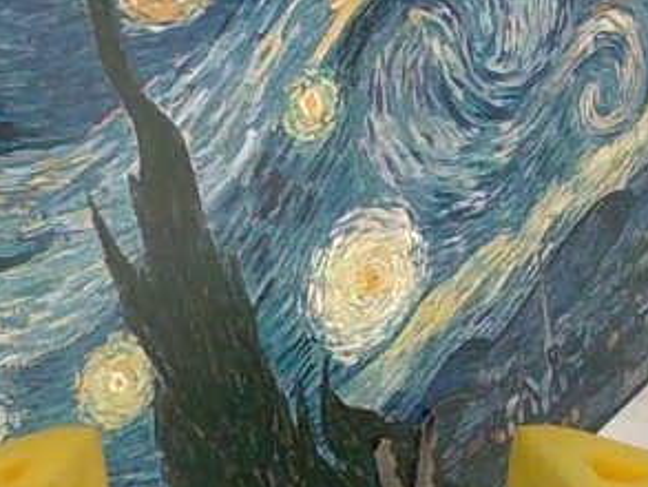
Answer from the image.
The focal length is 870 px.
Input: what is distance between the point at [105, 40] and the point at [76, 384]
Answer in centimetres. No need to be exact. Number only.
Output: 5
Input: how far between the point at [596, 481] and the point at [78, 477]
Answer in centimetres. No need to be exact. Number only.
Output: 5
Input: Compute the norm of the vector from the point at [518, 38] to the point at [542, 107]. Answer in centimetres. No need to be exact. Number only.
Output: 2
Input: Which is more close to camera, the point at [596, 481] or the point at [518, 38]?
Output: point at [596, 481]
Input: Give me the depth of the point at [542, 107]. Answer in centimetres. No need to be exact. Number only.
Output: 19
